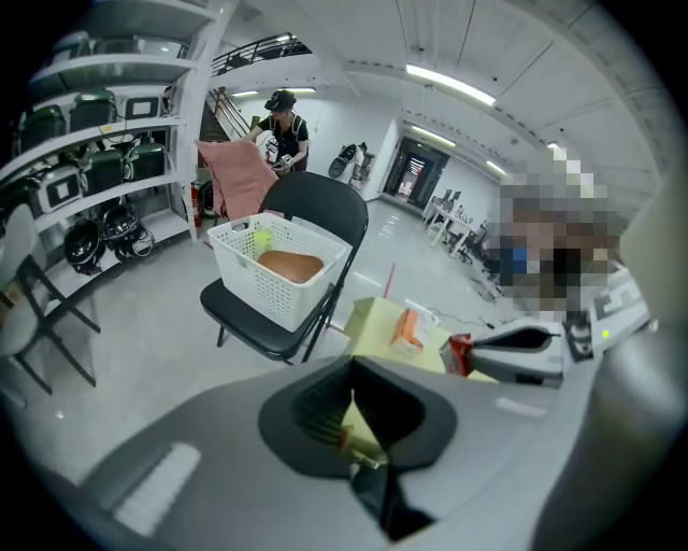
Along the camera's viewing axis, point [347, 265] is 22.0 inches out.
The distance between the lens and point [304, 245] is 21.9 inches.
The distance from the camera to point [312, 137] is 137.4 inches.
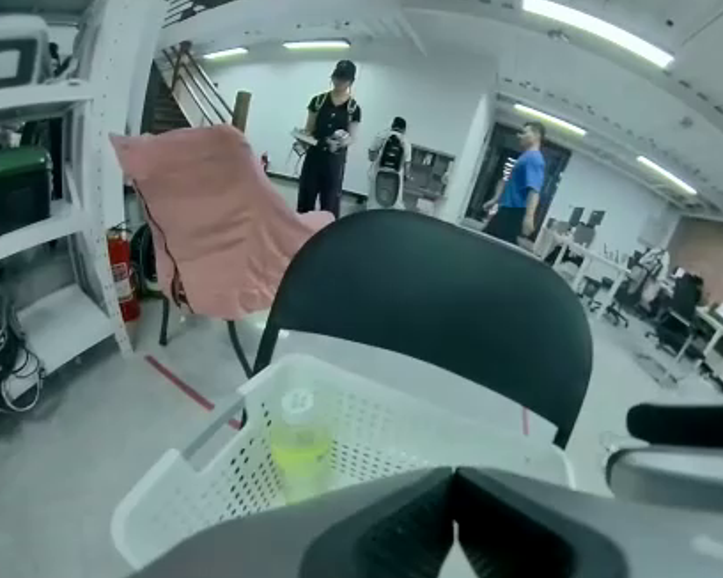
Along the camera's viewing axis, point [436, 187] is 143.5 inches out.
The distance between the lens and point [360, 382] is 11.4 inches.
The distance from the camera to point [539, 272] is 11.2 inches.
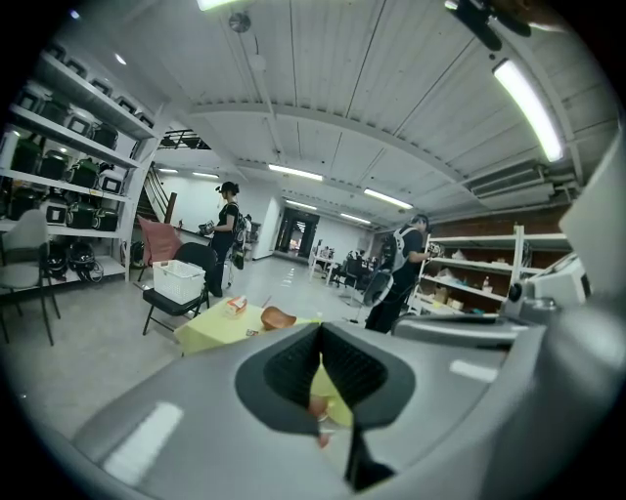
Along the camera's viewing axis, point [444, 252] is 111.0 inches out.
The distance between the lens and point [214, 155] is 133.9 inches.
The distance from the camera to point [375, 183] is 127.4 inches.
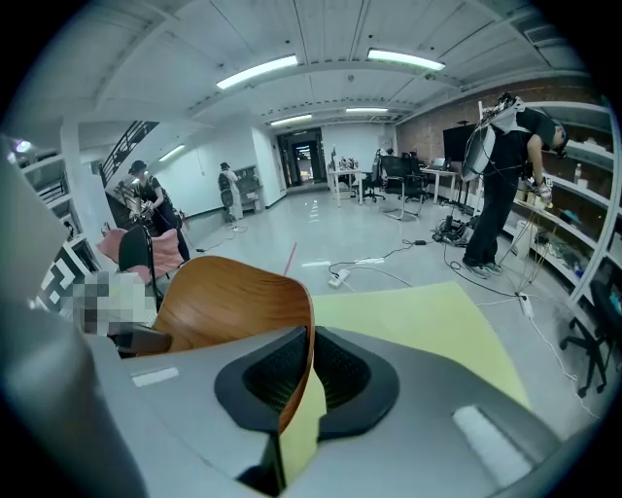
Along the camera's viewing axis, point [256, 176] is 139.9 inches out.
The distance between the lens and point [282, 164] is 191.6 inches.
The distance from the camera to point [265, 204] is 157.8 inches.
